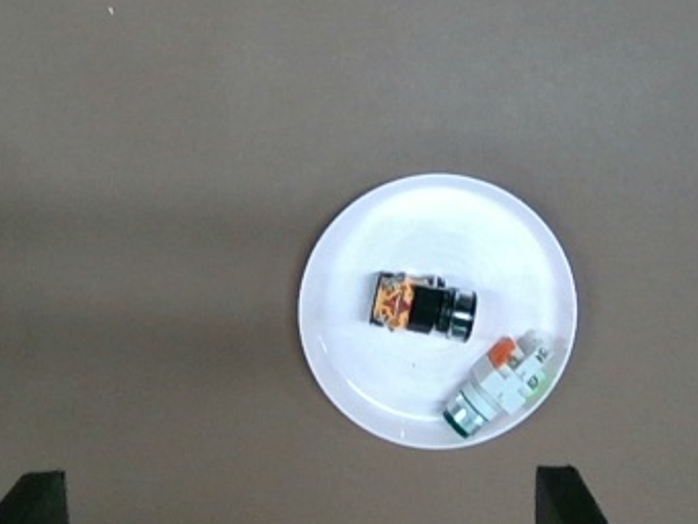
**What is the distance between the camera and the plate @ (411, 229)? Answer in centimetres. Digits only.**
53.5

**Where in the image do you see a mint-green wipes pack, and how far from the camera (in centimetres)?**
Not in view

